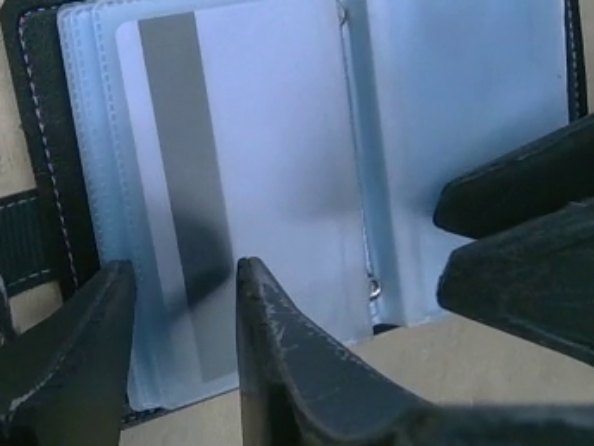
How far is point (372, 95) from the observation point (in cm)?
16.5

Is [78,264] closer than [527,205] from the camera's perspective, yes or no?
Yes

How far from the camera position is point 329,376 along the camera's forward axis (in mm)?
85

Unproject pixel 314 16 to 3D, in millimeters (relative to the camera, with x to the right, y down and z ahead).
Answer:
(4, -47, 151)

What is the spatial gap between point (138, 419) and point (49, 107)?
80 mm

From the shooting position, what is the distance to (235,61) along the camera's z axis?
145mm

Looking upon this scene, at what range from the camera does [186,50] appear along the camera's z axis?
138mm

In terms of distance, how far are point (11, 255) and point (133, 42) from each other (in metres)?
0.05

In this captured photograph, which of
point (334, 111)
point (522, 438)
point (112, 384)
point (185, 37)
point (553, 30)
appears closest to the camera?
point (522, 438)

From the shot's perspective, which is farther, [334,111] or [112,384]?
[334,111]

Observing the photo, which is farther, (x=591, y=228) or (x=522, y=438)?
(x=591, y=228)

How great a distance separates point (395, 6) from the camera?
6.33 inches

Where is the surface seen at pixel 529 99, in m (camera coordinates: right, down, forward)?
(0.062, -0.034, 0.186)

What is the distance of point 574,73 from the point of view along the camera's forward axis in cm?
20.1

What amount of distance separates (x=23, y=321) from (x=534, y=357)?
6.46 inches

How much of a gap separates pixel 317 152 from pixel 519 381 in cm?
11.8

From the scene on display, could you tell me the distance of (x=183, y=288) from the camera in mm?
150

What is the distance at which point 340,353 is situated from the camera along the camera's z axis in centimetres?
9.4

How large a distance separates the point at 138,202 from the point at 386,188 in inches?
2.57

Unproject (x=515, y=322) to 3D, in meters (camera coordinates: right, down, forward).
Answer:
(0.043, 0.019, 0.141)

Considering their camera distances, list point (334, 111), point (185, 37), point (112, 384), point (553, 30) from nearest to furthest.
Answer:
point (112, 384) < point (185, 37) < point (334, 111) < point (553, 30)

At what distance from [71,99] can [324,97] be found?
0.06m

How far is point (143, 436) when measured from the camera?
0.17m
